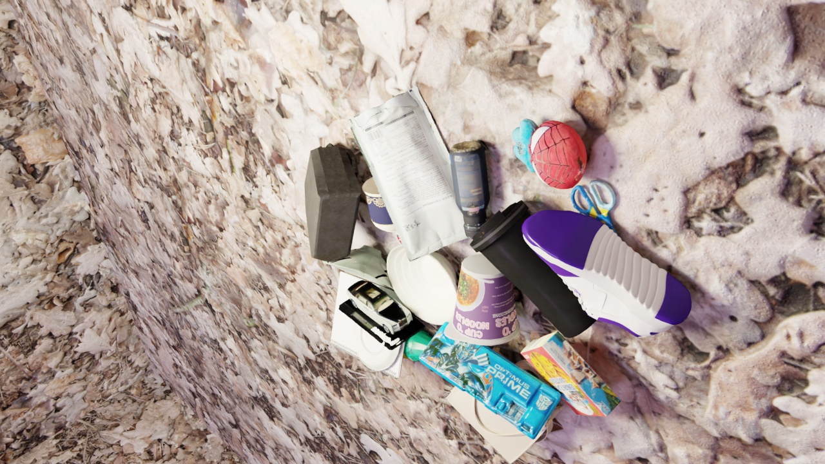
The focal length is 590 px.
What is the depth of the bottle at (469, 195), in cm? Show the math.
Edges: (464, 141), (472, 238)
Physical size ≈ 15.6 cm
Size in pixels = √((472 - 464)² + (238 - 141)²) = 97 px
Distance from the camera = focal length × physical size / size in pixels = 590 × 15.6 / 97 = 94.9 cm
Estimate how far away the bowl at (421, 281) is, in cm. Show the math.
Edges: (433, 252), (433, 325)
Physical size ≈ 13.9 cm
Size in pixels = 325 - 252 = 73 px
Distance from the camera = focal length × physical size / size in pixels = 590 × 13.9 / 73 = 112.3 cm
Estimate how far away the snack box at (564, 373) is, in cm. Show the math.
Edges: (536, 339), (607, 415)
Physical size ≈ 17.0 cm
Size in pixels = √((607 - 536)² + (415 - 339)²) = 104 px
Distance from the camera = focal length × physical size / size in pixels = 590 × 17.0 / 104 = 96.4 cm
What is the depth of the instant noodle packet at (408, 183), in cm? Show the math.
Edges: (384, 103), (444, 247)
Physical size ≈ 26.5 cm
Size in pixels = √((444 - 384)² + (247 - 103)²) = 156 px
Distance from the camera = focal length × physical size / size in pixels = 590 × 26.5 / 156 = 100.2 cm
